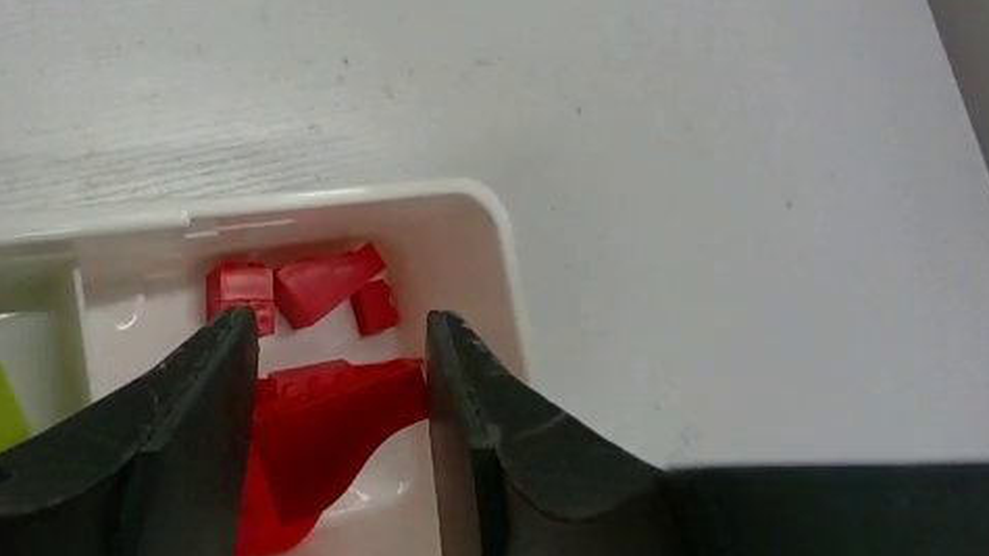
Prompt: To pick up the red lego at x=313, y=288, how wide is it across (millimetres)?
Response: 16 mm

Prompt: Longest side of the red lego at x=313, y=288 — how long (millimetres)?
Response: 34 mm

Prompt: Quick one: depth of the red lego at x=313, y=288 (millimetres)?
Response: 242 mm

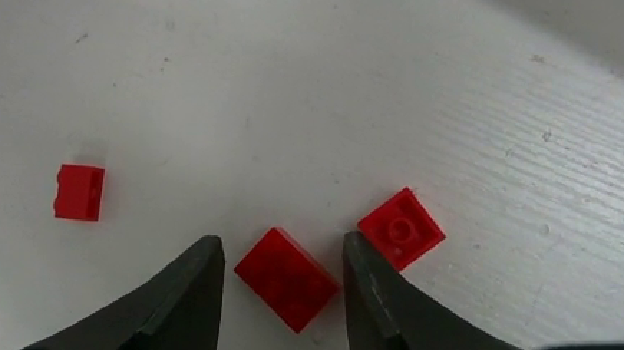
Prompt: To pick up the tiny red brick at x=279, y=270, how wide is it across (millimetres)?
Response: 17 mm

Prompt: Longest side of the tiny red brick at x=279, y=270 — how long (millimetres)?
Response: 24 mm

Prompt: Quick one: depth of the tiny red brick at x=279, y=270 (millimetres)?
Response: 153 mm

